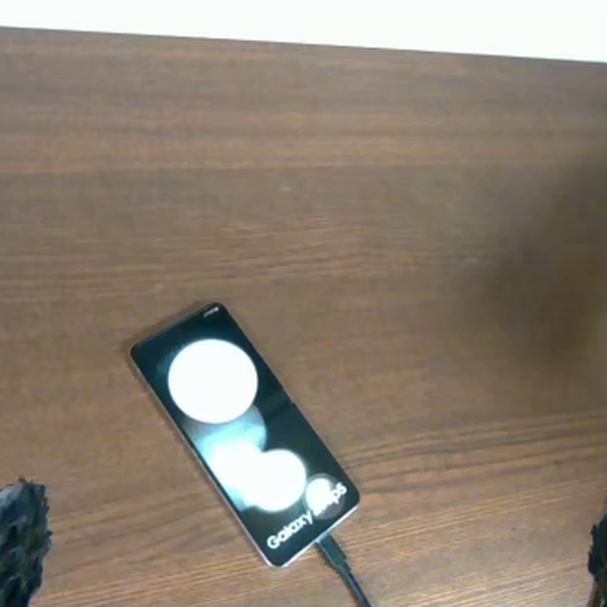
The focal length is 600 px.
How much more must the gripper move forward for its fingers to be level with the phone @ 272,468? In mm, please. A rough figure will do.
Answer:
221
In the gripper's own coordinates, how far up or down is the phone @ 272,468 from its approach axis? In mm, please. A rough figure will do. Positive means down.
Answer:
176
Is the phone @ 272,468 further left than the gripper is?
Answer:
Yes.
